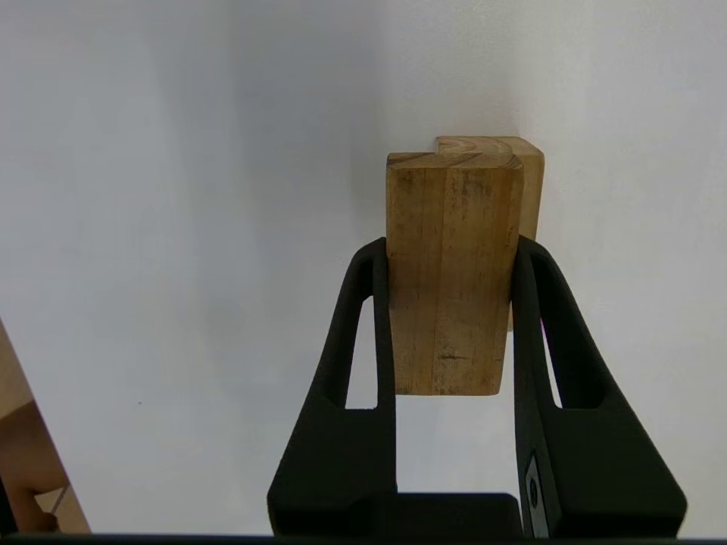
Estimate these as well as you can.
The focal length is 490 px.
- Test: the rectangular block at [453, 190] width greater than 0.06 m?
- No.
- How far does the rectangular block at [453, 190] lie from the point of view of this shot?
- The camera's distance to the rectangular block at [453, 190] comes out to 0.12 m.
